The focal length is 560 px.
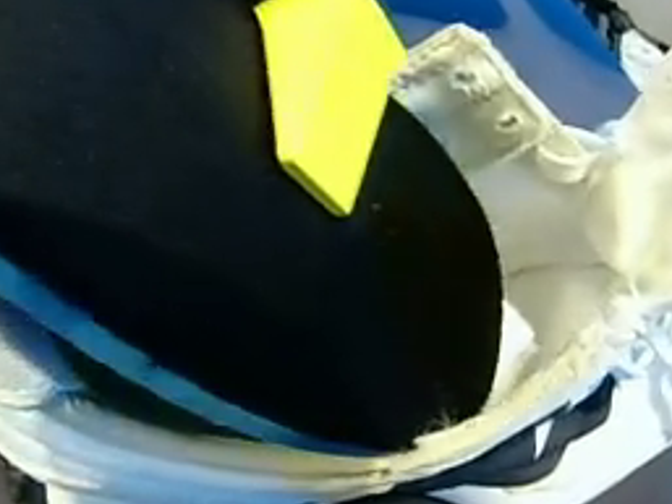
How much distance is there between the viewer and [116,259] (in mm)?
58

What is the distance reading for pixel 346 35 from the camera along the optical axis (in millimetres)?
89

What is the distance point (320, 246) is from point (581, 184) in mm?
85

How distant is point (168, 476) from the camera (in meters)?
0.103

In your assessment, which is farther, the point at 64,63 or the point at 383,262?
the point at 383,262

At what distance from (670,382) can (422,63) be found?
0.127m

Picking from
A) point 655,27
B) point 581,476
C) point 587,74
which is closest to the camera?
point 581,476

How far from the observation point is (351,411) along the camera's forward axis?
89mm

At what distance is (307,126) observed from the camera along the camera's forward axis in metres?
0.085

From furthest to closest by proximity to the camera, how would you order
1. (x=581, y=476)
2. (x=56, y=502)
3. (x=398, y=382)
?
1. (x=581, y=476)
2. (x=56, y=502)
3. (x=398, y=382)

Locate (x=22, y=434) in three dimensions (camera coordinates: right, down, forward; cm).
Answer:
(-6.4, 3.6, 9.5)

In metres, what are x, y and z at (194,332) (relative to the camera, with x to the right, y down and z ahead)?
(-0.017, 0.010, 0.066)

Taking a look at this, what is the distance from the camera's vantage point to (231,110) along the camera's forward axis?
7.8cm

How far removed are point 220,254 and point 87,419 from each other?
0.158 ft

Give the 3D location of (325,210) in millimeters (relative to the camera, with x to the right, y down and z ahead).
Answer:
(-2, -7, 91)

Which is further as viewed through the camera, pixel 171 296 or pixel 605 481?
pixel 605 481

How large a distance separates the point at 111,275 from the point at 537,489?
156 millimetres

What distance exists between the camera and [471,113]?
0.421ft

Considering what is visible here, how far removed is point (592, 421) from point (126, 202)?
140 millimetres

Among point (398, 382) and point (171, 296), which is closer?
point (171, 296)

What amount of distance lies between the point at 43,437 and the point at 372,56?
0.318 ft

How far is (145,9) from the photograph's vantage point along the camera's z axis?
0.225 feet

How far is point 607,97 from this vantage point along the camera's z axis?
366 millimetres
